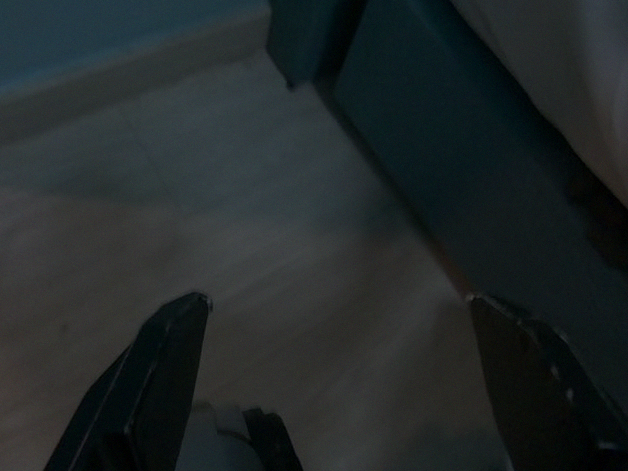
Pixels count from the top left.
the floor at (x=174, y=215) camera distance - 52 centimeters
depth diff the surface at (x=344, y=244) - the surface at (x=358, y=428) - 9 centimeters
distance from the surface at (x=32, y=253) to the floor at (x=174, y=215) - 15 centimeters
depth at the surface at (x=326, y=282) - 53 centimeters
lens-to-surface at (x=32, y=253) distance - 46 centimeters
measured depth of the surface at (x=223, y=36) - 57 centimeters
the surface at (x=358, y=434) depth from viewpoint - 47 centimeters
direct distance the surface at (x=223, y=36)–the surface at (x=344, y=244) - 30 centimeters
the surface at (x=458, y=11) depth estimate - 40 centimeters
